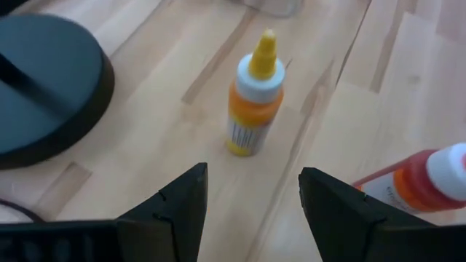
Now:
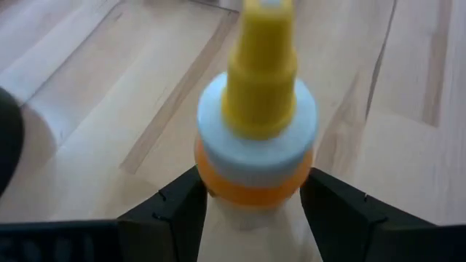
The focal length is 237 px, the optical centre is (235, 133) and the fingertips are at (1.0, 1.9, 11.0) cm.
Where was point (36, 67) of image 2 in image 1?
[114, 34]
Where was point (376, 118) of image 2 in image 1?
[342, 86]
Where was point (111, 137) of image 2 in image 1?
[172, 83]
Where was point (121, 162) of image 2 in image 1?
[182, 97]
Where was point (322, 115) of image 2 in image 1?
[309, 81]
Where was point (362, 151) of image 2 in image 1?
[330, 107]
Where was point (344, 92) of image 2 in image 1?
[323, 69]
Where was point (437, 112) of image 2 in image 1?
[380, 84]
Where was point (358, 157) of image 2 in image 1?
[327, 110]
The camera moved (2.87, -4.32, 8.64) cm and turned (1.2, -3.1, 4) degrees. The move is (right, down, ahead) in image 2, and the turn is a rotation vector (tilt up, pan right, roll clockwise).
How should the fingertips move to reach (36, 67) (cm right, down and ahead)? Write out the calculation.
Same point in image 1: (114, 34)
Lens distortion: small
Without the rotation = (114, 34) rotated by (-1.2, 3.1, -4) degrees = (124, 50)
Disparity in x = 124 − 36 = 88 px
Pixels from centre = 124 − 235 = -111 px
Depth = (focal length × move right − pixels from centre × move ahead) ÷ disparity = (237 × 2.87 − (-111) × 8.64) ÷ 88 = (680.19 − (-959.04)) ÷ 88 = 1639.23 ÷ 88 = 18.6 cm
Right of the camera ≈ -15.9 cm
Down from the camera ≈ -5.3 cm
From the fingertips = (right, down, depth) − fingertips = (-15.9, -5.3, 18.6) − (1.0, 1.9, 11.0) = (-16.9, -7.2, 7.6) cm
Would the fingertips close on that exact spot? no
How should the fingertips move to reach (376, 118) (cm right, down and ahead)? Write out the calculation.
Same point in image 1: (342, 86)
Lens distortion: small
Without the rotation = (342, 86) rotated by (-1.2, 3.1, -4) degrees = (354, 82)
Disparity in y = 82 − 118 = -36 px
Pixels from centre = 82 − 133 = -51 px
Depth = (focal length × move down − pixels from centre × move ahead) ÷ disparity = (237 × (-4.32) − (-51) × 8.64) ÷ (-36) = (-1023.84 − (-440.64)) ÷ (-36) = -583.2 ÷ (-36) = 16.2 cm
Right of the camera = (x − centre x) × depth ÷ focal length = (376 − 235) × 16.2 ÷ 237 = 9.6 cm
Down from the camera = (y − centre y) × depth ÷ focal length = (118 − 133) × 16.2 ÷ 237 = -1.0 cm
From the fingertips = (right, down, depth) − fingertips = (9.6, -1.0, 16.2) − (1.0, 1.9, 11.0) = (8.6, -2.9, 5.2) cm
Would the fingertips close on that exact spot? no
